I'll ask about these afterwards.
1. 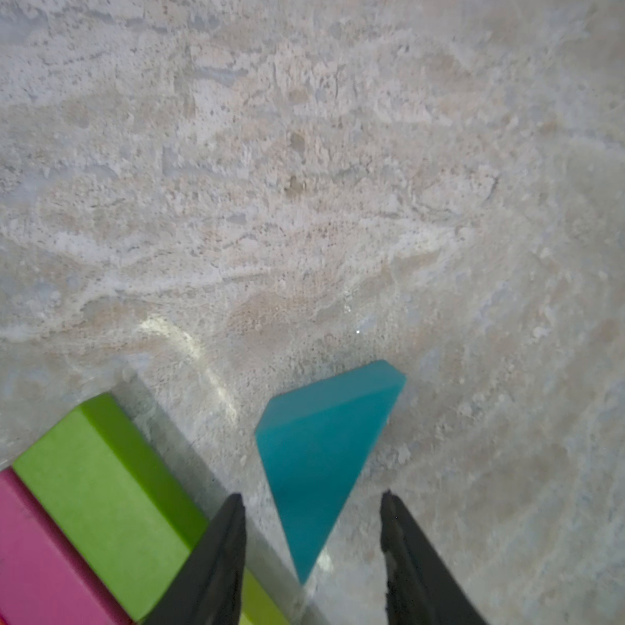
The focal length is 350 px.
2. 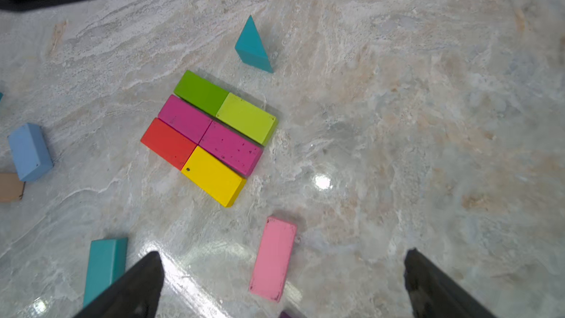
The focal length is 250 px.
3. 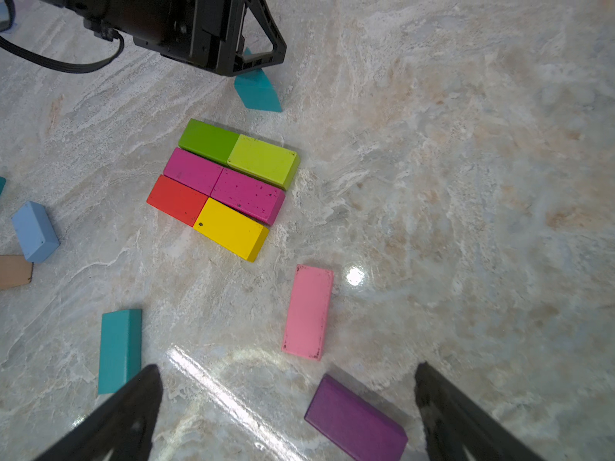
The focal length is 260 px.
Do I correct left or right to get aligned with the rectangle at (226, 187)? Left.
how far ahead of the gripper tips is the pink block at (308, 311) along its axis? 82 mm.
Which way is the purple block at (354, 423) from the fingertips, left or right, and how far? 40 mm right.
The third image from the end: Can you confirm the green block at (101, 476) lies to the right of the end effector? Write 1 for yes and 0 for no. 0
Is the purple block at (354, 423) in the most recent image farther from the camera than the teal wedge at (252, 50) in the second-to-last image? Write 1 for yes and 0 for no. 0
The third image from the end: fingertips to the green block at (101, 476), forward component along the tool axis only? 13 mm.
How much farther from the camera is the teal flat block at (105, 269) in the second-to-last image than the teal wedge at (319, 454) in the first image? 139 mm.
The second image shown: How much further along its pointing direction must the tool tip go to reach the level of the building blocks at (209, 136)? 165 mm.
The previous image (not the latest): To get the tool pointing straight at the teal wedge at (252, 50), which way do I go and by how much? 40 mm left and 35 mm up.
